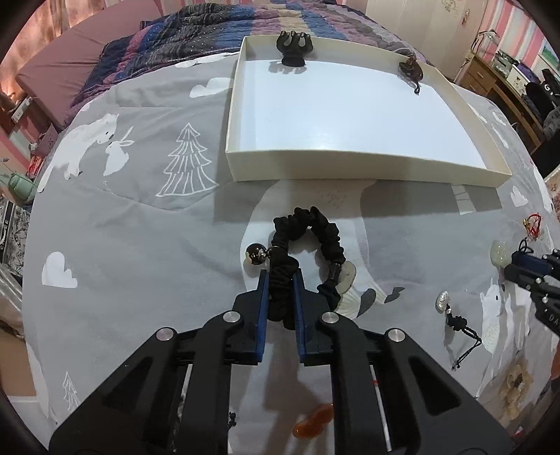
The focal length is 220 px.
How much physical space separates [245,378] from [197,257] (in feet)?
0.281

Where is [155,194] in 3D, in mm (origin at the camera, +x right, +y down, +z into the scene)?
(-101, -24, 154)

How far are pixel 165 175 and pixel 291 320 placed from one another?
0.148m

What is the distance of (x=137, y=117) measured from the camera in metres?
0.194

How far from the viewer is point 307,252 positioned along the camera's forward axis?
0.460 feet

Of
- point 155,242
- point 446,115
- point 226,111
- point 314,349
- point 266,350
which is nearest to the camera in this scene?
point 314,349

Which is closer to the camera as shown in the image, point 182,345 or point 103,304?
point 182,345

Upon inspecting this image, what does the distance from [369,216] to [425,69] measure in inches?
13.11

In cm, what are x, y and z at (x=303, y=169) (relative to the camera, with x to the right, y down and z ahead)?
(1.7, -3.8, 14.7)

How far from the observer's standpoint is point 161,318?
0.389ft

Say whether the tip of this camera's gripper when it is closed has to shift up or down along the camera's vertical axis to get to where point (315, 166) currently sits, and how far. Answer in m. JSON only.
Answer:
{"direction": "up", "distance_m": 0.074}

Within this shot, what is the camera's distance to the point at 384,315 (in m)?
0.124

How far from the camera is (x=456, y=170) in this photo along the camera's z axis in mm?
145

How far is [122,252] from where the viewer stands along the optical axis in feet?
0.440

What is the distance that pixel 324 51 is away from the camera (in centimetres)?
23.8

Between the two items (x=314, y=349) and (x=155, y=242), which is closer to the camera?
(x=314, y=349)

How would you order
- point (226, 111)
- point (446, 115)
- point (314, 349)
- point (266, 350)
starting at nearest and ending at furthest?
1. point (314, 349)
2. point (266, 350)
3. point (226, 111)
4. point (446, 115)

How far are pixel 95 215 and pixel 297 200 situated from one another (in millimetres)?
182

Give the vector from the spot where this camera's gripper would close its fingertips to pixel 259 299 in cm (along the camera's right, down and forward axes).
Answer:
(-0.9, 0.0, -3.7)

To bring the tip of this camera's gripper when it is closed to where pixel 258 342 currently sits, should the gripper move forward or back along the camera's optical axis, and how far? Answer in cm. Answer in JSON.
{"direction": "back", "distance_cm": 6.1}

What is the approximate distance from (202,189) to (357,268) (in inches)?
4.96

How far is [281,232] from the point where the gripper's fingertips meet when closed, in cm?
3.0

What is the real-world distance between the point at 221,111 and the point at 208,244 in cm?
13.6

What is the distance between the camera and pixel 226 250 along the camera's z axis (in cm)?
13.9

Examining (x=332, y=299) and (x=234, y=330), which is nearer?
(x=234, y=330)

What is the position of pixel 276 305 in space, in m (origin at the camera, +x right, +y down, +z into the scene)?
(-0.002, 0.045, 0.113)

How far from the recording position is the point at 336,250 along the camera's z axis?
130 mm
